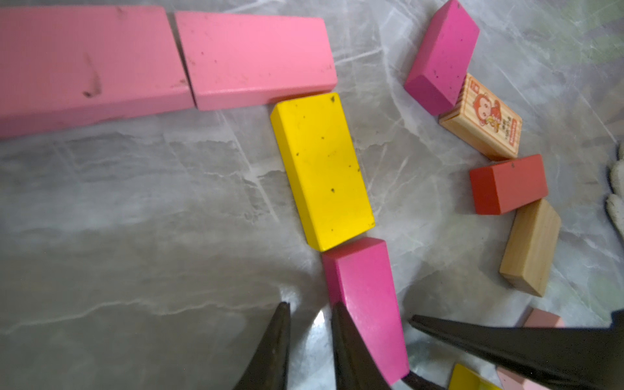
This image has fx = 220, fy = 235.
1. Tell me which of the yellow block seen at (x=322, y=169) and the plain wooden block seen at (x=530, y=248) is more distant from the lens. Tell me briefly.
Probably the plain wooden block.
2. Depth difference? the printed wooden block seen at (x=483, y=124) vs. the magenta block seen at (x=364, y=304). Tell me briefly.
Just about 4.0 centimeters.
3. Where along the depth axis is the red block seen at (x=509, y=184), counting from the camera? Tell me briefly.
Estimated at 14.3 centimeters.
4. If you measured straight from pixel (x=55, y=333) to the plain wooden block seen at (x=530, y=248) with a ruler, what would you get? Tell me briefly.
Estimated: 24.6 centimeters.
5. From where this photo was taken, how far away is pixel (x=271, y=258)? Tell me briefly.
Somewhere near 9.8 centimeters.
